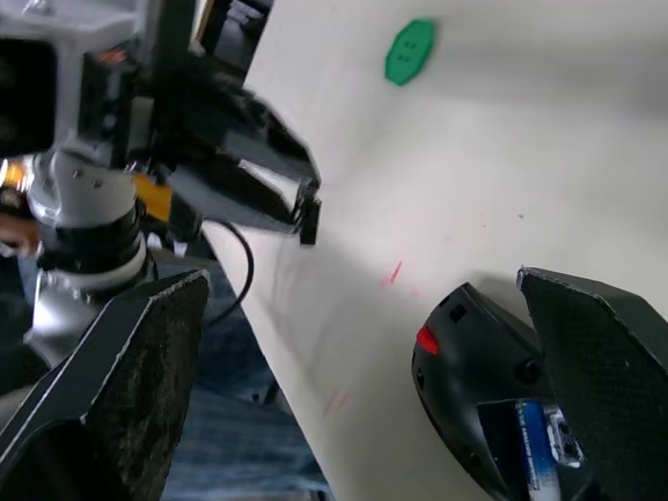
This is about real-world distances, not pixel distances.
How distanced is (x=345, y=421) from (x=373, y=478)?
0.04 m

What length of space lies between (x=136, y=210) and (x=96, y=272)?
0.162 ft

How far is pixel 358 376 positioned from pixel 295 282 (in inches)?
4.47

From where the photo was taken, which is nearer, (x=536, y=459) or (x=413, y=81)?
(x=536, y=459)

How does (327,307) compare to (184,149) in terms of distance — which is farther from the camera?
(327,307)

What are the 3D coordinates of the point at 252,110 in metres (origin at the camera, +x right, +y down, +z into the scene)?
(-0.026, -0.045, 0.144)

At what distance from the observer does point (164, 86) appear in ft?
0.54

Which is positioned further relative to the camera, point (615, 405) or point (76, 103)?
point (76, 103)

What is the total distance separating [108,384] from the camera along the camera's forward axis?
0.06 m

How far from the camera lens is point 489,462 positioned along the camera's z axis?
0.17 meters

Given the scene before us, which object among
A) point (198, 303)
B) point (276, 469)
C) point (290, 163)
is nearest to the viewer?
point (198, 303)

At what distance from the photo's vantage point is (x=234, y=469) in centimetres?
83.5

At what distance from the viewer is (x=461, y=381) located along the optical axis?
183 mm

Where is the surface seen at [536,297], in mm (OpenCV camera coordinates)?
(43, 10, 97)

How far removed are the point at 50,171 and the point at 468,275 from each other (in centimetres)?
23.3

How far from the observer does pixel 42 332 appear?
1.025ft

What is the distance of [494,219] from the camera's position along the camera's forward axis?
220mm

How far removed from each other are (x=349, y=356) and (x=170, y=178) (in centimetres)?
17.1

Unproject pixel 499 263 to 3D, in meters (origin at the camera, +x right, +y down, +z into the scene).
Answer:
(0.077, 0.006, 0.213)

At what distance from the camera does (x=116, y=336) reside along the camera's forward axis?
0.06 metres

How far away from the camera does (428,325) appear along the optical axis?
0.21 m

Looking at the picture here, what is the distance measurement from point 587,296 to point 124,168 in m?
0.16

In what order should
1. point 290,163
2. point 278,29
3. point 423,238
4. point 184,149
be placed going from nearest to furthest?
point 290,163 < point 184,149 < point 423,238 < point 278,29
